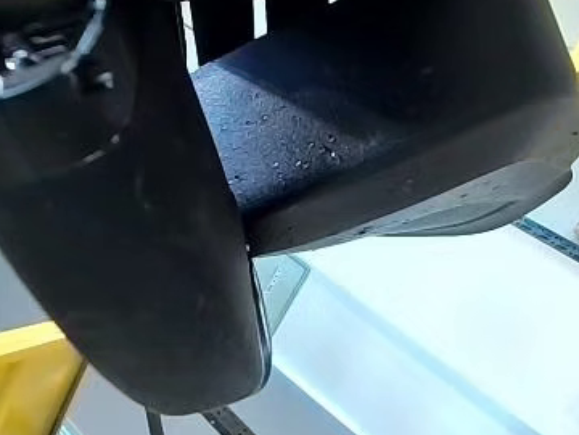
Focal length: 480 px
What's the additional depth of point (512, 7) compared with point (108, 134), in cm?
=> Close to 2.5 centimetres.
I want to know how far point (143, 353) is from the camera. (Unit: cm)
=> Close to 7.9 centimetres.
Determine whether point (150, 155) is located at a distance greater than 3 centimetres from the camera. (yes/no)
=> yes
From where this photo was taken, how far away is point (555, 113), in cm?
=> Around 8.5 centimetres.
